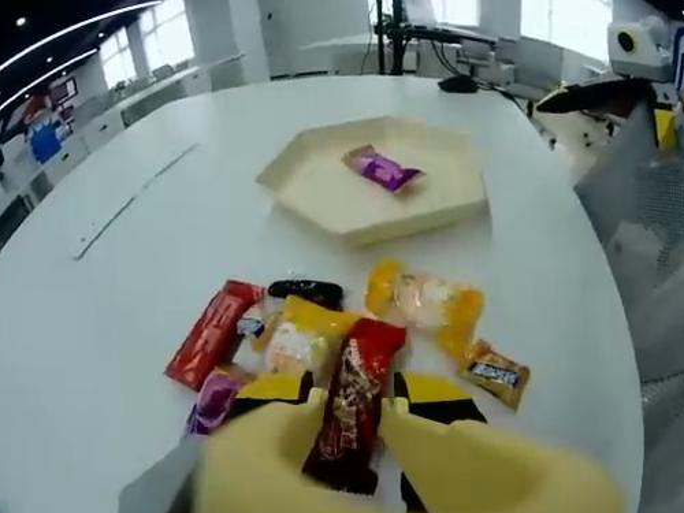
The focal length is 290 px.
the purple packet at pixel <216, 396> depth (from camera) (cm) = 12.5
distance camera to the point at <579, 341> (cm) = 13.8
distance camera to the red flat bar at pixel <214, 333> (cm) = 16.1
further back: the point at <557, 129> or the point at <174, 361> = point at <557, 129>
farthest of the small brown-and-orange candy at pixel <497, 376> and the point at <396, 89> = point at <396, 89>
